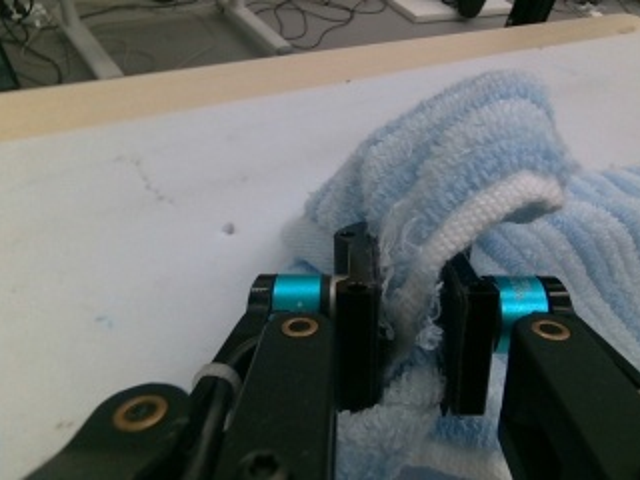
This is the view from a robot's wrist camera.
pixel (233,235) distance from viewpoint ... 18.9 centimeters
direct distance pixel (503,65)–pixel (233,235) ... 26.7 centimeters
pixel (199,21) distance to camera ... 174.3 centimeters
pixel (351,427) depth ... 8.7 centimeters
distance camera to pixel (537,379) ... 5.9 centimeters
